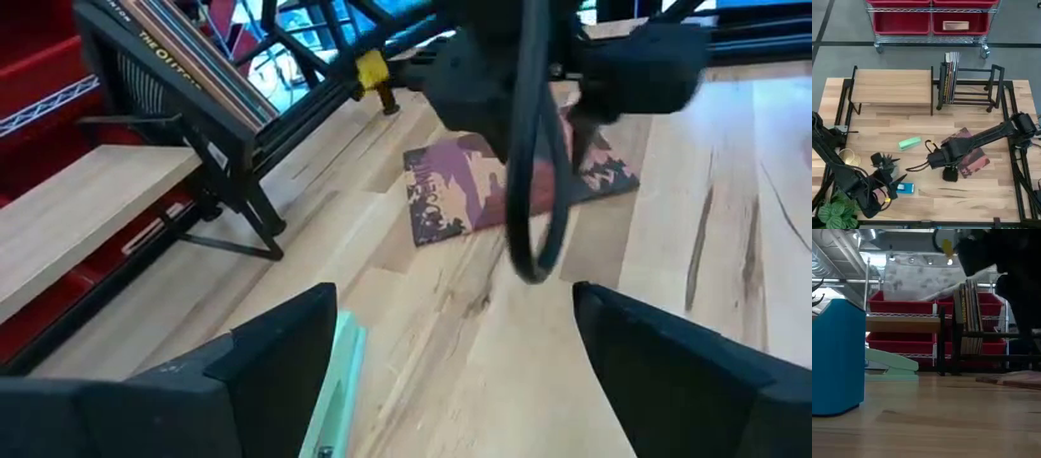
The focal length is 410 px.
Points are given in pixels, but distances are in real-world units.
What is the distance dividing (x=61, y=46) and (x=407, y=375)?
4.932 feet

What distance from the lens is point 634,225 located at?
349 millimetres

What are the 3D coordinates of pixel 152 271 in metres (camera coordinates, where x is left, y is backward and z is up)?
(0.328, -0.519, -0.050)

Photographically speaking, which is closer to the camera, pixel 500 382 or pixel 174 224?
pixel 500 382

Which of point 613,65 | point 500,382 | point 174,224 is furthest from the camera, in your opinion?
point 174,224

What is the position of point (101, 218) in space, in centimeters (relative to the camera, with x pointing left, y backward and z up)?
(24.1, -31.7, 1.1)

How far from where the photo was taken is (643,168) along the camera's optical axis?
396 mm

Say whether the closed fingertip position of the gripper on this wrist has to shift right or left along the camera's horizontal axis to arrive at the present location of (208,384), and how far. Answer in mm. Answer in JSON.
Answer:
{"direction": "left", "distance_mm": 39}

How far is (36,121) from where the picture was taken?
1.199 metres

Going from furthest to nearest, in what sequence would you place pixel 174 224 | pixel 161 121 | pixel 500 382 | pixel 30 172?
pixel 30 172, pixel 174 224, pixel 161 121, pixel 500 382

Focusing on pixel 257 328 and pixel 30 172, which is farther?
pixel 30 172

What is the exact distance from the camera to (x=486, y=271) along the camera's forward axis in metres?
0.360

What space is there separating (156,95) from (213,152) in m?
0.081

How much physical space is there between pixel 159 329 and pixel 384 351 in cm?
26.5

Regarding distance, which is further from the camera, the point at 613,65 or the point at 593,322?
the point at 613,65

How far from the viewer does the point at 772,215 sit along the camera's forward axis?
0.317 m

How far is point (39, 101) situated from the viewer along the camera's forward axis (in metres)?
1.196

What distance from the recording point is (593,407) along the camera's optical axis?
25.4cm

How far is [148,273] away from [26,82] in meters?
1.099

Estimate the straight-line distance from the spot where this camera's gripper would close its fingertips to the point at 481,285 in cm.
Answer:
24.8

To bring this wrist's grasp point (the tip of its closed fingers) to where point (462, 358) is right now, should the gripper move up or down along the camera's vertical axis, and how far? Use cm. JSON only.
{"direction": "down", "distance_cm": 7.5}

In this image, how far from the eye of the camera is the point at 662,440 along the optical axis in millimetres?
72

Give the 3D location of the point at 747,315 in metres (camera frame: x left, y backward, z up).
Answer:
(-0.222, -0.267, -0.055)

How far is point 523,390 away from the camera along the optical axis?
0.275 metres

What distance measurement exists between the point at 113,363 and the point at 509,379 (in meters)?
0.394

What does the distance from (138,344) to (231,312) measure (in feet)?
0.351

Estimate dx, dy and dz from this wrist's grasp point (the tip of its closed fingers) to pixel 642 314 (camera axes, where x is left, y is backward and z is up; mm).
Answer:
(-36, 28, 3)
